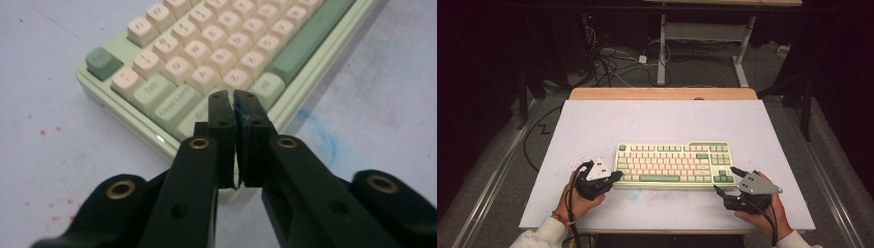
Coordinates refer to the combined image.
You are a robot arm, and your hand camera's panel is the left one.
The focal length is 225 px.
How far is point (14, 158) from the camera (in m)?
0.163
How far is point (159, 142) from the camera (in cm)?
13.3
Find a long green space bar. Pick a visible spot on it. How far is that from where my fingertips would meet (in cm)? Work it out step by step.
Where the fingertips would meet: pixel (228, 114), depth ≈ 10.8 cm
Long green space bar: pixel (308, 40), depth ≈ 15.5 cm
Forward = object depth - fingertip depth = 15.5 - 10.8 = 4.7 cm
Right of the fingertips ≈ 5.8 cm
Down from the fingertips ≈ -5.4 cm
Total distance = sqrt(forward^2 + right^2 + down^2) = sqrt(4.7^2 + 5.8^2 + (-5.4)^2) = 9.2 cm
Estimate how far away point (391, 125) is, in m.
0.148
